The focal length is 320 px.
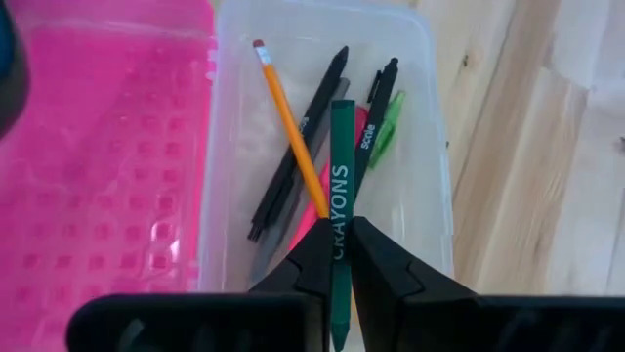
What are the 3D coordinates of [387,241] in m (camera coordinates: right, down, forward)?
(0.019, 0.017, 0.085)

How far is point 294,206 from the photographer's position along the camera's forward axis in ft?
0.63

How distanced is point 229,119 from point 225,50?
3.9cm

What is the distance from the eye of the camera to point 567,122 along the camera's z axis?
24.1 centimetres

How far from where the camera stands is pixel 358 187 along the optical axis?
0.629ft

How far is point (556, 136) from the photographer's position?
237 mm

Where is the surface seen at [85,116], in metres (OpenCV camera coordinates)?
(-0.141, -0.038, 0.193)

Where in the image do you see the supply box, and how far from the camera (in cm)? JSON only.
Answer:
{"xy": [436, 176], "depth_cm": 21.7}

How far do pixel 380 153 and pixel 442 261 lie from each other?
8.1 cm

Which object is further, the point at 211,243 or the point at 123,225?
the point at 123,225

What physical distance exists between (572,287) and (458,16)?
8.51 inches

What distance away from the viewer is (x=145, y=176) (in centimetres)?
19.0

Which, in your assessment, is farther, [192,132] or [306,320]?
[192,132]

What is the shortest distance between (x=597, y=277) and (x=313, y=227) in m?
0.23

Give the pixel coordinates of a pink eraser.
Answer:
(359, 123)

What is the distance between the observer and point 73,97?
0.19 meters

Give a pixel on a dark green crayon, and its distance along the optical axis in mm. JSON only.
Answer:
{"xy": [341, 186], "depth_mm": 96}

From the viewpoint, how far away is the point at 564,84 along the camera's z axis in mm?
250

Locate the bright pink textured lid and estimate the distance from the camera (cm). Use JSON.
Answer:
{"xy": [98, 167], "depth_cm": 18.7}

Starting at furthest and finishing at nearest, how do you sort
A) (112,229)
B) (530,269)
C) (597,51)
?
(597,51) > (530,269) > (112,229)

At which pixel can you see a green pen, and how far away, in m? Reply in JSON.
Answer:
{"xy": [388, 127], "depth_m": 0.207}

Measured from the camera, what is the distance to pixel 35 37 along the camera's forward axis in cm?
19.6
